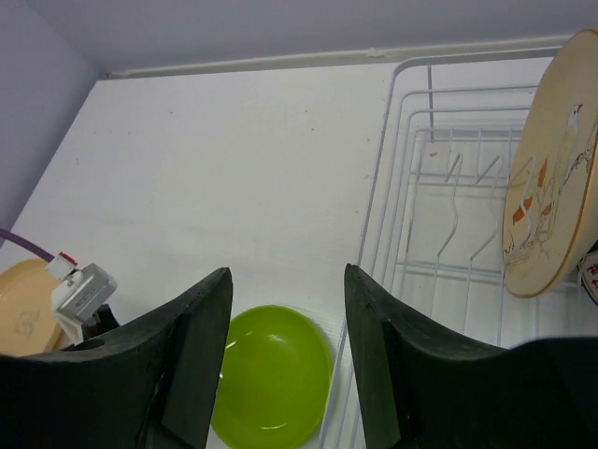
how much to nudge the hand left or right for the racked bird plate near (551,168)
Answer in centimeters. Right by 20.4 cm.
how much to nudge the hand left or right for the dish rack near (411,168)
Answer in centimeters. Right by 14.1 cm.
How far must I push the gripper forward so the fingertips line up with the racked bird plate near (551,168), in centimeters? ~13.9 cm.
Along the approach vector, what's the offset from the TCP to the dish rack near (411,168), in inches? ~10.3 in.
